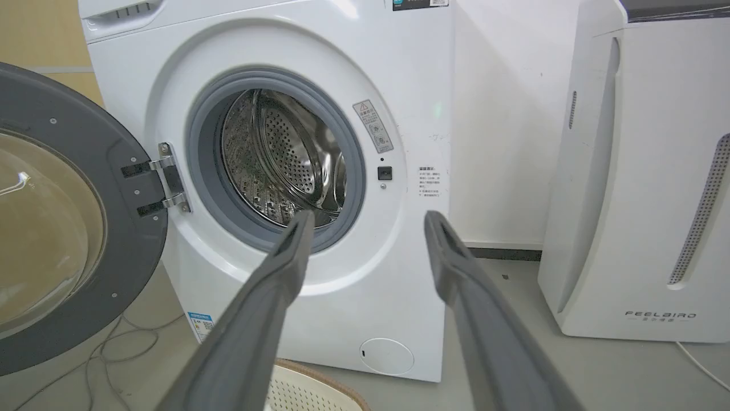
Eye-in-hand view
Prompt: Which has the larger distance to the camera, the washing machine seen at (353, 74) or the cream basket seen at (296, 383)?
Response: the cream basket

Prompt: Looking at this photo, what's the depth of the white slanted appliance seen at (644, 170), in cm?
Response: 46.8 centimetres

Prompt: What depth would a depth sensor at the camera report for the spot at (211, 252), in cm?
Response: 58.9 centimetres

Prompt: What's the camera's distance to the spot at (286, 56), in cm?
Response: 40.7 centimetres

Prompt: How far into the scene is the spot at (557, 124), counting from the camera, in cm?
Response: 79.4 centimetres

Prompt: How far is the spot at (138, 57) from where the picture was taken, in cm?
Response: 45.1 centimetres

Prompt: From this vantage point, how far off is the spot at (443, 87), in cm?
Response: 35.9 centimetres

